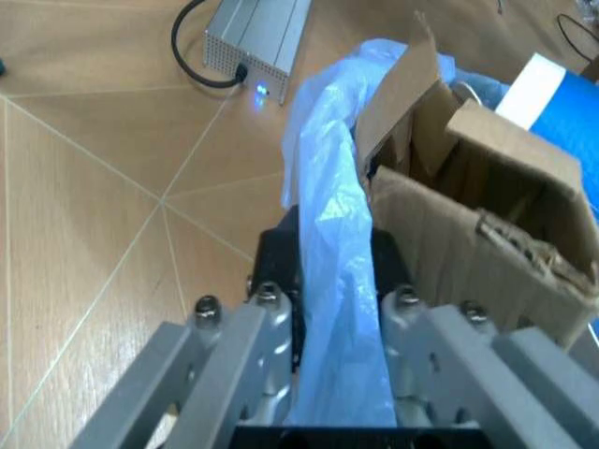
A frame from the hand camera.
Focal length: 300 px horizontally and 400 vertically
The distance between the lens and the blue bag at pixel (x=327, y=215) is 3.9 inches.
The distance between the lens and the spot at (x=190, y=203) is 14.4 inches.
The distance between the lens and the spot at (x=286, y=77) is 17.6 inches.
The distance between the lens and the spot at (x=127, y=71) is 16.2 inches.
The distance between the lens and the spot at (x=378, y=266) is 4.2 inches.
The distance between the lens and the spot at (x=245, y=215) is 15.1 inches.
